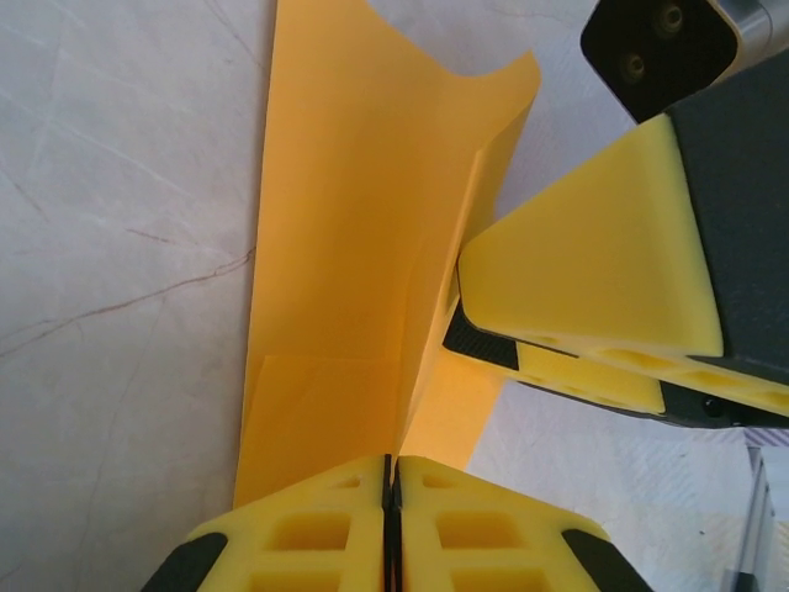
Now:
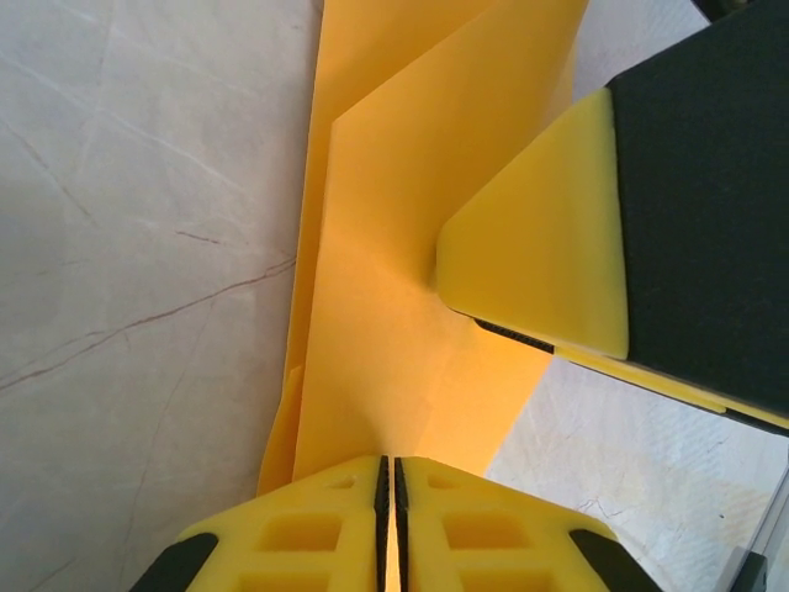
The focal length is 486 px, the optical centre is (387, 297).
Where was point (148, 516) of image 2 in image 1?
[106, 515]
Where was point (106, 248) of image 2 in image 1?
[58, 241]
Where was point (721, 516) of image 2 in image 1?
[701, 532]
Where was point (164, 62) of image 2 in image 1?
[110, 82]
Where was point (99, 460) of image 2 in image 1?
[52, 453]
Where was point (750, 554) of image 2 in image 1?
[739, 574]
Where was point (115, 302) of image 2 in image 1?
[67, 293]
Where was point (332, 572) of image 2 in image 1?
on the gripper
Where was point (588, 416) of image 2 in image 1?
[549, 423]
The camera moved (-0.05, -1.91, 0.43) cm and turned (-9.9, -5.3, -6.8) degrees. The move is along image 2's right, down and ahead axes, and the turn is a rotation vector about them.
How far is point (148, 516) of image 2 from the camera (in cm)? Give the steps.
Same point in image 1: (106, 515)
Lens distortion: small
With the camera's turn undone = (106, 515) rotated by (9.9, 5.3, 6.8) degrees = (159, 385)
Parallax in y = 385 − 516 = -131 px
Pixels from centre = 385 − 297 = 88 px
Depth = (focal length × move down − pixels from centre × move ahead) ÷ parallax = (486 × (-1.91) − 88 × 0.43) ÷ (-131) = (-928.26 − 37.84) ÷ (-131) = -966.1 ÷ (-131) = 7.4 cm
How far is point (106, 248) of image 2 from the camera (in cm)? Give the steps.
Same point in image 1: (58, 241)
Lens distortion: small
With the camera's turn undone = (58, 241) rotated by (9.9, 5.3, 6.8) degrees = (122, 123)
Parallax in y = 123 − 248 = -125 px
Pixels from centre = 123 − 297 = -174 px
Depth = (focal length × move down − pixels from centre × move ahead) ÷ parallax = (486 × (-1.91) − (-174) × 0.43) ÷ (-125) = (-928.26 − (-74.82)) ÷ (-125) = -853.44 ÷ (-125) = 6.8 cm
